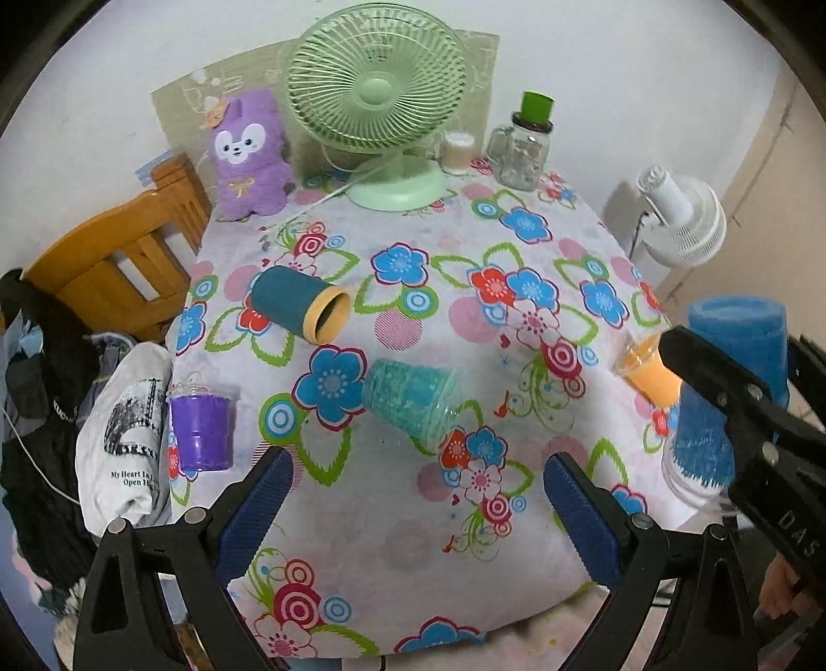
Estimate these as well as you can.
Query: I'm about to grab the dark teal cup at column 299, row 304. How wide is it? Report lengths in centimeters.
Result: 6.5 centimeters
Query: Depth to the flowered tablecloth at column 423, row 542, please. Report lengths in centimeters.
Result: 25.7 centimeters
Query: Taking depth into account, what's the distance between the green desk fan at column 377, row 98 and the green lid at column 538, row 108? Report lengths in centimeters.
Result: 28.6 centimeters
